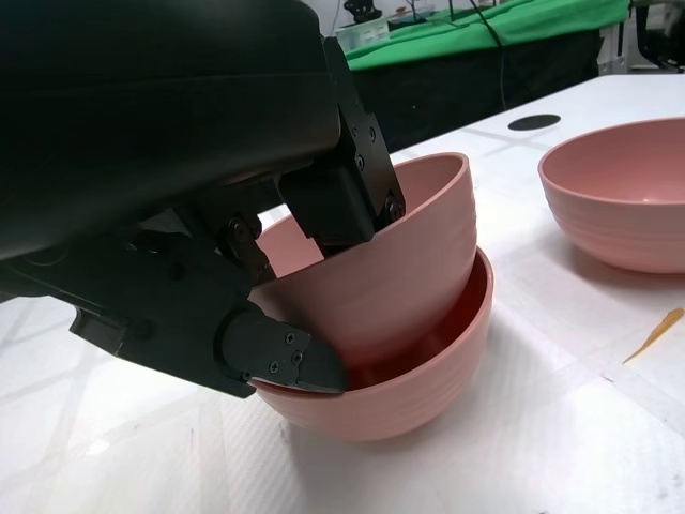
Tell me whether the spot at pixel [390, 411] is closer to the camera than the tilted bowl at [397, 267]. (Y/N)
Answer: N
